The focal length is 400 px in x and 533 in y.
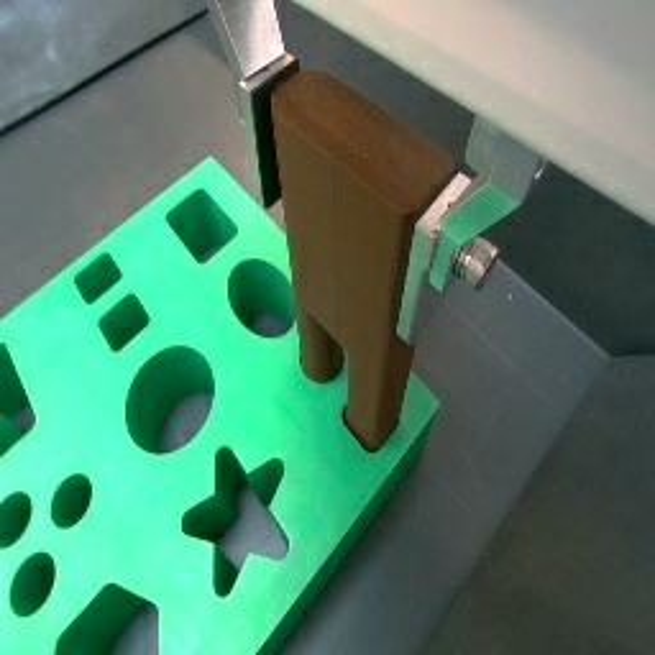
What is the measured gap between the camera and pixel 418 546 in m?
0.25

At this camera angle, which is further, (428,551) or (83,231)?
(83,231)

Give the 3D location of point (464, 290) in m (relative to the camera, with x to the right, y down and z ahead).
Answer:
(0.116, -0.022, 0.322)

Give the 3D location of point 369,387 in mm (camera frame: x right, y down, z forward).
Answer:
(21, 19, 171)

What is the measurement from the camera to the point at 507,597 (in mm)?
210

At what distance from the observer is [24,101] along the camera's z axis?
1.424 feet

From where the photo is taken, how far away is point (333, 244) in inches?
5.43

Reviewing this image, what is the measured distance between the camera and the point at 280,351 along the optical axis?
250 mm

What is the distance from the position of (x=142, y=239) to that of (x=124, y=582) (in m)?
0.18

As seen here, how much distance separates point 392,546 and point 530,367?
0.469 feet

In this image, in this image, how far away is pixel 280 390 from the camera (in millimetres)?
239

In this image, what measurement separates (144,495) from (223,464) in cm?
4.4

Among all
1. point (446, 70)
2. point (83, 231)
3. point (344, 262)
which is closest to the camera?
point (446, 70)

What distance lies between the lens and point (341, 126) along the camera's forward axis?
0.12m

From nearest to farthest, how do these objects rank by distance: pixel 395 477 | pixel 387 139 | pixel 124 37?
pixel 387 139
pixel 395 477
pixel 124 37

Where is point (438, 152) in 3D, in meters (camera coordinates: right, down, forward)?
(0.034, -0.037, 0.113)

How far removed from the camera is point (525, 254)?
31.0 cm

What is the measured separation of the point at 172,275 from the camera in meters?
0.28

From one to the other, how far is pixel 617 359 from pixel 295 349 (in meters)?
0.23

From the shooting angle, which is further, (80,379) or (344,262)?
(80,379)

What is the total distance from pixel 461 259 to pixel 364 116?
46mm

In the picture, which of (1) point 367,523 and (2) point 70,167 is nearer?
(1) point 367,523
